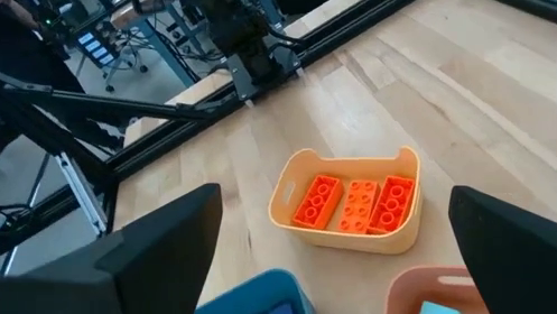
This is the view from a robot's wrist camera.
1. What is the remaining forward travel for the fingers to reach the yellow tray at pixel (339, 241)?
7.8 in
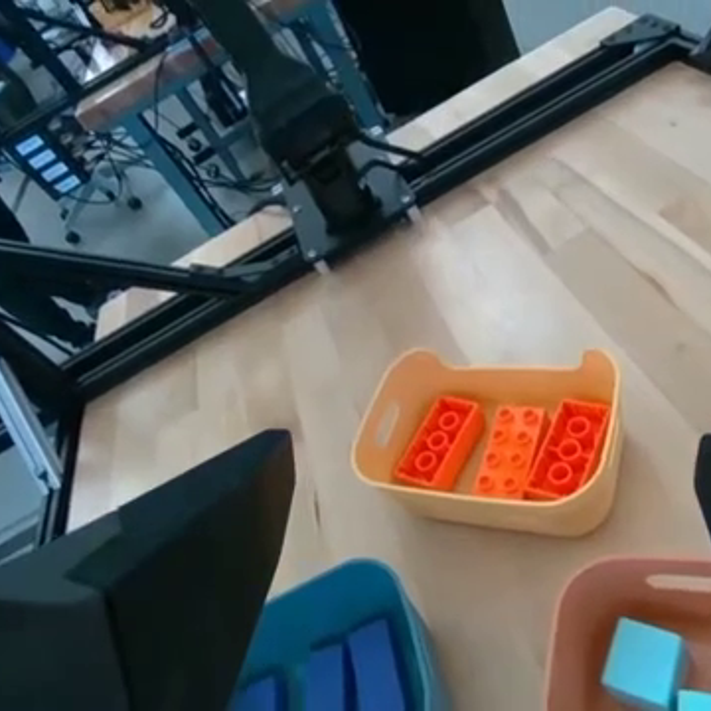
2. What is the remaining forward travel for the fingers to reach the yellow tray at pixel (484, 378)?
11.3 in
